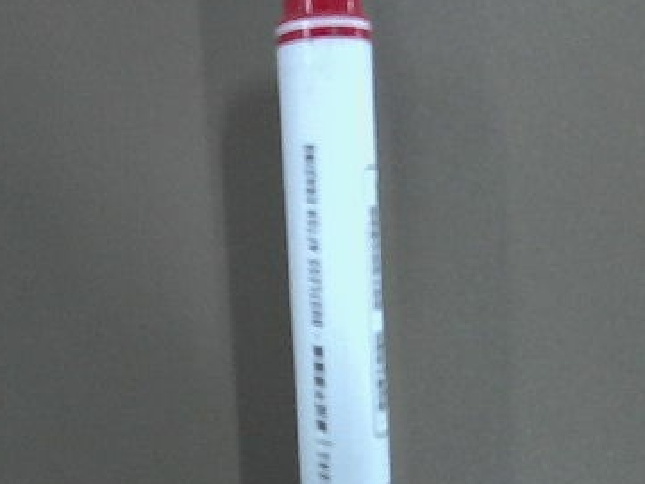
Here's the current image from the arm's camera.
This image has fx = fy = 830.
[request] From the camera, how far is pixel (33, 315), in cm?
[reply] Pixel (33, 315) sits about 15.9 cm away.
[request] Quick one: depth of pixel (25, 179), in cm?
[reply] I'd say 15.8 cm.
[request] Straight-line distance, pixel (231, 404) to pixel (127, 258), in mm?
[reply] About 35 mm apart.
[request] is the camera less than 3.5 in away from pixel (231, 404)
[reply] No.
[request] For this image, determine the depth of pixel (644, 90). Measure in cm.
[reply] Somewhere near 17.0 cm.
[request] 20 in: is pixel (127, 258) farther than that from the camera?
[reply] No.
